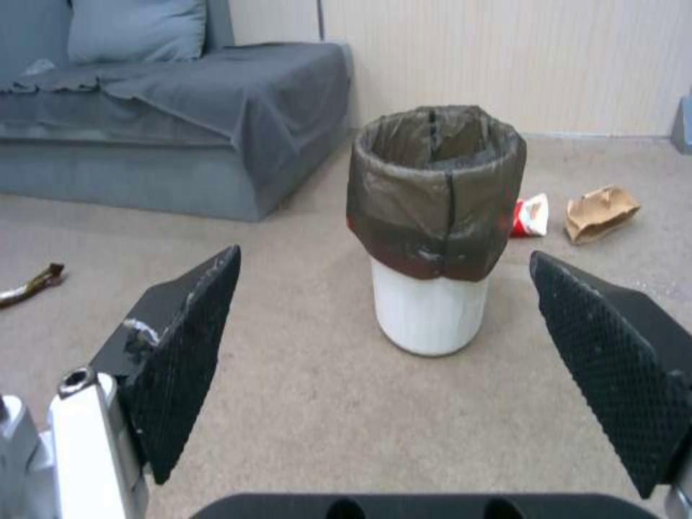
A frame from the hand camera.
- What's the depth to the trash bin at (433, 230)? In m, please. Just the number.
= 0.48
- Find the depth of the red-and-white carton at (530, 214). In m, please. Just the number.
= 0.85
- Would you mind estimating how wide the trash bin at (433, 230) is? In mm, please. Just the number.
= 255
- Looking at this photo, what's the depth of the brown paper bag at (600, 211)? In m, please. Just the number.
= 0.84
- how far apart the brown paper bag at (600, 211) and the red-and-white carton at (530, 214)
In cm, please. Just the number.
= 17
